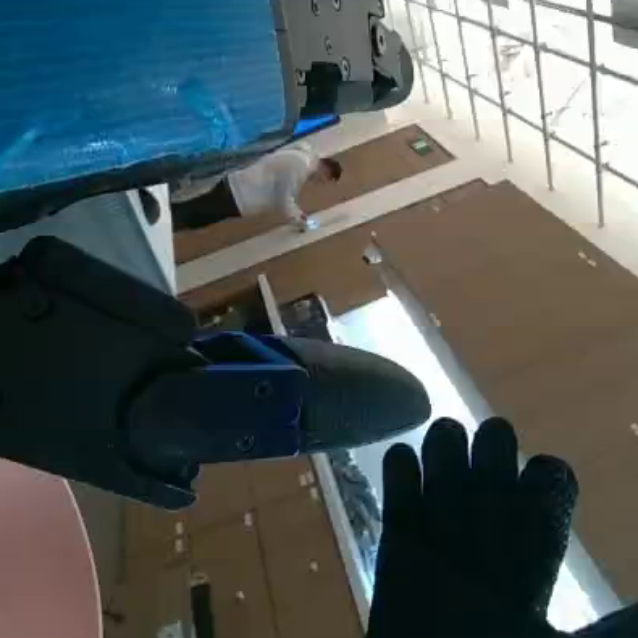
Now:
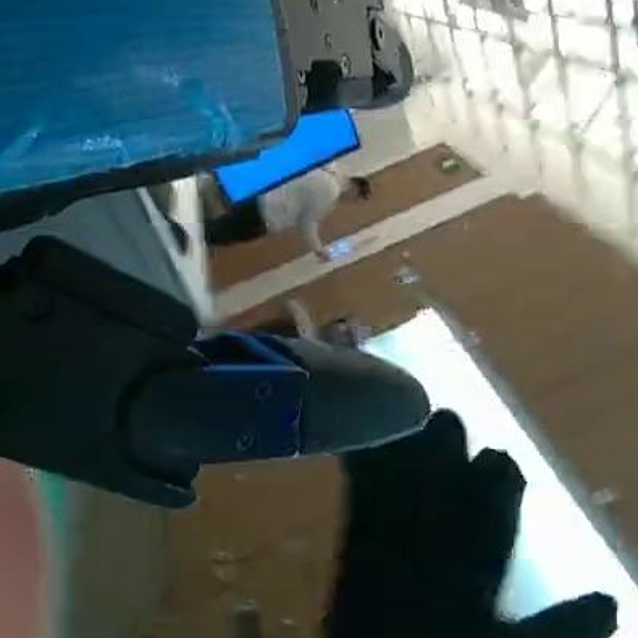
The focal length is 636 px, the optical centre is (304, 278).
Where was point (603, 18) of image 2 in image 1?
[581, 8]
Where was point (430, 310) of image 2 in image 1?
[393, 292]
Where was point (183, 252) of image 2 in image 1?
[151, 222]
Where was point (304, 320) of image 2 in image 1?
[270, 296]
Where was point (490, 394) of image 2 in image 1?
[451, 378]
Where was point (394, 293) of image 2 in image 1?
[361, 273]
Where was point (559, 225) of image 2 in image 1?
[527, 213]
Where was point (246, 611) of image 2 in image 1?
[199, 585]
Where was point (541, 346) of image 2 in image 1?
[504, 332]
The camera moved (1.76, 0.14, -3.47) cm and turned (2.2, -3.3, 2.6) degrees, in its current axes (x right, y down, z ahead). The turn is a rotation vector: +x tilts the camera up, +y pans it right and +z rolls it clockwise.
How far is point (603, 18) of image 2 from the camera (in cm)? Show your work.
Same point in image 1: (581, 8)
Lens distortion: small
Corrected for the turn = (581, 8) rotated by (-2.2, 3.3, -2.6) degrees = (609, 17)
Parallax in x = 609 − 603 = 6 px, too small to triangulate
Depth by eye ≈ 329.6 cm
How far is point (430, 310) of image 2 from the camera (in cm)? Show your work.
Same point in image 1: (393, 292)
Lens distortion: small
Corrected for the turn = (393, 292) rotated by (-2.2, 3.3, -2.6) degrees = (432, 312)
Parallax in x = 432 − 430 = 2 px, too small to triangulate
Depth by eye ≈ 338.7 cm
